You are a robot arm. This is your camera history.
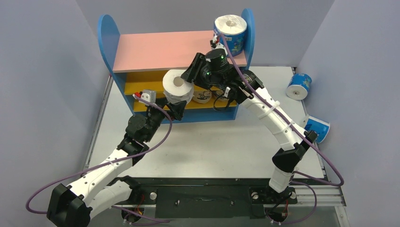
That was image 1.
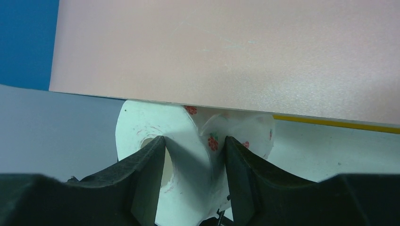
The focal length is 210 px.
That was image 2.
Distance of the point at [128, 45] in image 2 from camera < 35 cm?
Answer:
yes
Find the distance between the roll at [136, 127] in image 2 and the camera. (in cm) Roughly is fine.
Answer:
Approximately 16 cm.
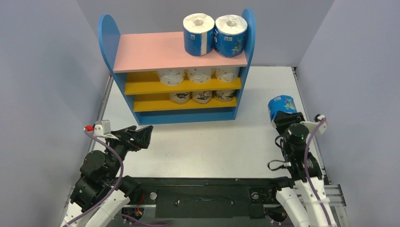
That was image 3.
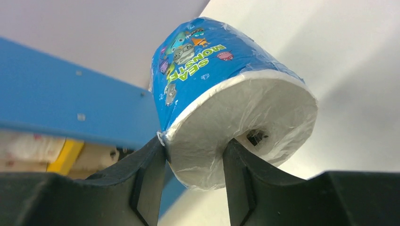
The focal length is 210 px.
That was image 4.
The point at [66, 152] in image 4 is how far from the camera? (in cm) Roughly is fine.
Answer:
28 cm, roughly.
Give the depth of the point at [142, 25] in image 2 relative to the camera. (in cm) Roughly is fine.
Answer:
Around 14 cm.
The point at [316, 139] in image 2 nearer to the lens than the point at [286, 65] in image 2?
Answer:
no
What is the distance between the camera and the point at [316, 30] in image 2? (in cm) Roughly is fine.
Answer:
It's roughly 7 cm from the lens.
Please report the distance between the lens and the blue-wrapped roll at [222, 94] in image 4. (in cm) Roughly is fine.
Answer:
Depth: 11 cm.
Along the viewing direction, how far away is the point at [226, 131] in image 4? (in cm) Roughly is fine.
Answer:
Approximately 13 cm.
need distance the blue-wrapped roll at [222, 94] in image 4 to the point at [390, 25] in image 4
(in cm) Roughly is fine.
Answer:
33 cm or so.
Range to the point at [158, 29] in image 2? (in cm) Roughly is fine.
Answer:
13 cm or so.
